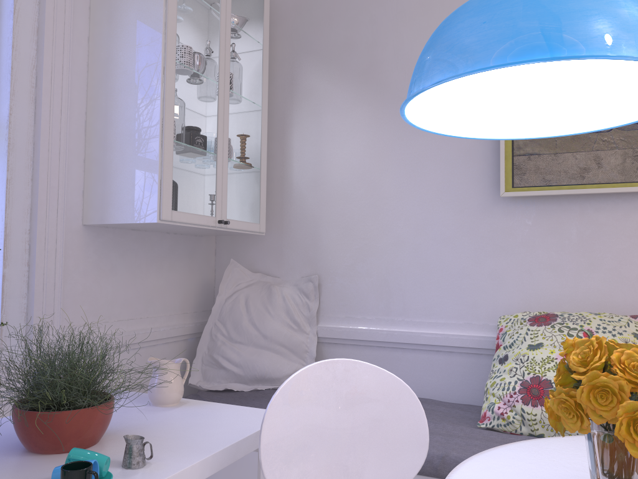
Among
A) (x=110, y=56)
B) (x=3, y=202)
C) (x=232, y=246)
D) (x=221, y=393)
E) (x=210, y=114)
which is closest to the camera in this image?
(x=3, y=202)

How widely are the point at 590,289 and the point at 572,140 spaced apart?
0.63m

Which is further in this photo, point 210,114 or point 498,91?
point 210,114

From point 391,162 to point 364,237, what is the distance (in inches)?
15.5

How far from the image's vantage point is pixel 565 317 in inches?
85.4

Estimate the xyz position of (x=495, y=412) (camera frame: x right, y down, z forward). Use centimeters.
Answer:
(64, 63, 201)

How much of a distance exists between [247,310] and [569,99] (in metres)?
1.87

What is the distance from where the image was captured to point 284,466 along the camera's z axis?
1.28 metres

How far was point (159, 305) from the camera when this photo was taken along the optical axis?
268 cm

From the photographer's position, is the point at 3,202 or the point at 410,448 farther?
the point at 3,202

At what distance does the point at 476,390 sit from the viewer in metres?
2.50

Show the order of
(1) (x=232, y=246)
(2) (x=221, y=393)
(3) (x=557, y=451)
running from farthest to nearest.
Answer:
1. (1) (x=232, y=246)
2. (2) (x=221, y=393)
3. (3) (x=557, y=451)

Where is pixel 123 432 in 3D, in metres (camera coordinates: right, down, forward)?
(-0.53, 0.52, 1.50)

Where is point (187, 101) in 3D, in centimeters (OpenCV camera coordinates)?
(-54, -56, 226)

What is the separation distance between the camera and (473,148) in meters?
2.56

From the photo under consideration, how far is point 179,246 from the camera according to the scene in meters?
2.82

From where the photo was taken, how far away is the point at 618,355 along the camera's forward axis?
2.84 feet

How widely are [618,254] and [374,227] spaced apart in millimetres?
1071

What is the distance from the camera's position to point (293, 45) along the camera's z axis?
117 inches

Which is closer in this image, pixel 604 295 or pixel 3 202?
pixel 3 202

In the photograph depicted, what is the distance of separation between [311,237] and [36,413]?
1.75 metres

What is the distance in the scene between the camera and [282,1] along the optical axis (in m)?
3.02

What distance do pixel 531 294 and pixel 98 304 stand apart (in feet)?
6.13
